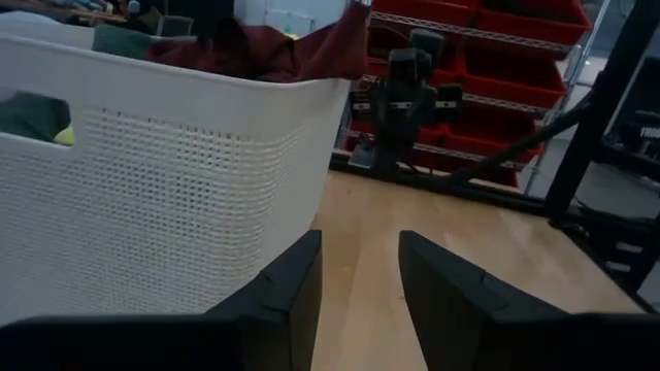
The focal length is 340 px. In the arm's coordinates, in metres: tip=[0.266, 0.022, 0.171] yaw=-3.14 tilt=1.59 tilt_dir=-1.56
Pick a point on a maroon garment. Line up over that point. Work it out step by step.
Maroon garment: at (251, 52)
Where the gripper would land: below the picture
Offset right in the picture: about -0.084 m
Offset up in the picture: about 0.167 m
Picture right, in the arm's axes = (cos(yaw), sin(yaw)) = (cos(-3.14), sin(-3.14)) = (-1.000, -0.002)
Picture up, in the arm's axes = (-sin(yaw), cos(yaw)) = (0.002, -1.000)
Move = offset right * picture right + offset up * picture up = -0.084 * (-1.000, -0.002) + 0.167 * (0.002, -1.000) = (0.084, -0.167) m
Target = tip + move = (0.266, 0.022) + (0.084, -0.167) = (0.350, -0.145) m
Length of the move = sqrt(0.084^2 + (-0.167)^2) = 0.187 m
Lined up before the move (within 0.02 m)? 0.187 >= 0.02, so no
